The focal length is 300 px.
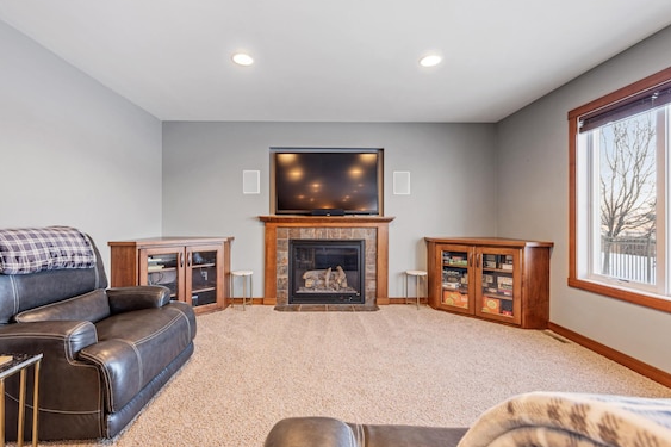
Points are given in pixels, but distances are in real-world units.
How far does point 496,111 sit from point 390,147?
1.31 meters

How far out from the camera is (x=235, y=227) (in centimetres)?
403

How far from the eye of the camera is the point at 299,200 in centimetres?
406

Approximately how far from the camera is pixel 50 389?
1442 millimetres

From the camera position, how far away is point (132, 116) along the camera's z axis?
10.9ft

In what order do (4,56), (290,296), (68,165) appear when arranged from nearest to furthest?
1. (4,56)
2. (68,165)
3. (290,296)

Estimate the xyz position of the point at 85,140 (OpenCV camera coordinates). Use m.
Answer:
(-2.33, -0.78, 2.65)

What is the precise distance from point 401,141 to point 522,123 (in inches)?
55.7

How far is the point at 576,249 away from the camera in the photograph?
2.96m

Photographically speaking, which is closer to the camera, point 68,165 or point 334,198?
point 68,165

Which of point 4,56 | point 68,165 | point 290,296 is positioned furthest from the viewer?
point 290,296

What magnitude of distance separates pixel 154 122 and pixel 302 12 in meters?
2.86

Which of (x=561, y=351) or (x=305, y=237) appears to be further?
(x=305, y=237)

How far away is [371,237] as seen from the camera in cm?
405

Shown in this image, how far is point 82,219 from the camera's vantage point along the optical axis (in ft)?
8.70

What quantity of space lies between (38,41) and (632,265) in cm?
496

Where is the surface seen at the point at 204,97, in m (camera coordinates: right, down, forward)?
(-1.43, -1.37, 3.15)

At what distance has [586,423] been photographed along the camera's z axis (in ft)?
1.29

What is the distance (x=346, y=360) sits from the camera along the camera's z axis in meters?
2.46

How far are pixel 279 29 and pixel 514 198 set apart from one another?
3325 millimetres

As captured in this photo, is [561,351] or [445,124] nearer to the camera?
[561,351]

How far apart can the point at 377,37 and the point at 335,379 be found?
8.15 feet

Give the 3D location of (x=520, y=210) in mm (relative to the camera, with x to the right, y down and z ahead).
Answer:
(2215, -165, 3727)
